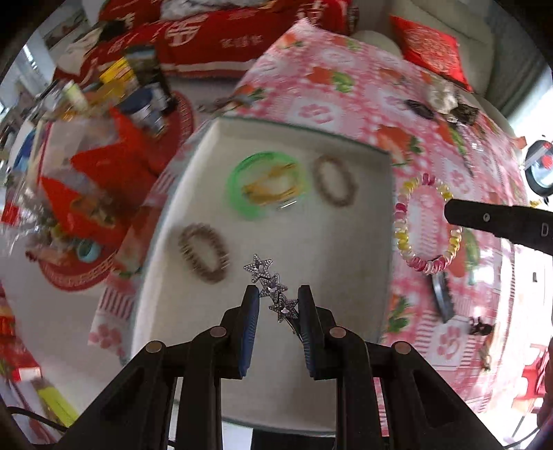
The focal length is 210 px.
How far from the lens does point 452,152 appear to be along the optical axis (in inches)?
10.33

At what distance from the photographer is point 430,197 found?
0.23 metres

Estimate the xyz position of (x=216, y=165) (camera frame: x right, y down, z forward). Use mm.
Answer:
(-70, -81, 226)

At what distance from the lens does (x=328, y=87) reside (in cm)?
28.5

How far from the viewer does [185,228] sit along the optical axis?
0.618 ft

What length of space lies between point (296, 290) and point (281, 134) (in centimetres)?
16.9

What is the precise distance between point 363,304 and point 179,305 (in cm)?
17.6

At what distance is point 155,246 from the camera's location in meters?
0.17

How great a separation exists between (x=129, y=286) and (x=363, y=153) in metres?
0.29

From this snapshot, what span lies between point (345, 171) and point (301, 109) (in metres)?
0.12

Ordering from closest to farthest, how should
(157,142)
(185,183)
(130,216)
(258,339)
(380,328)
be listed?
(380,328)
(258,339)
(185,183)
(130,216)
(157,142)

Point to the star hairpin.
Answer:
(273,289)

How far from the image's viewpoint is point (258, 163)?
0.22 m

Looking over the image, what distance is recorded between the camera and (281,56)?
31.7cm

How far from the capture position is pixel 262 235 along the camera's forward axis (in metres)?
0.20

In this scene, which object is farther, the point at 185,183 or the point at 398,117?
the point at 398,117

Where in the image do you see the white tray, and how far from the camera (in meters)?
(166, 312), 0.178 meters

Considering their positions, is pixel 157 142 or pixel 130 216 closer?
pixel 130 216

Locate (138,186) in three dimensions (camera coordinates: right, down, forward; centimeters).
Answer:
(-28.1, -10.1, 34.9)
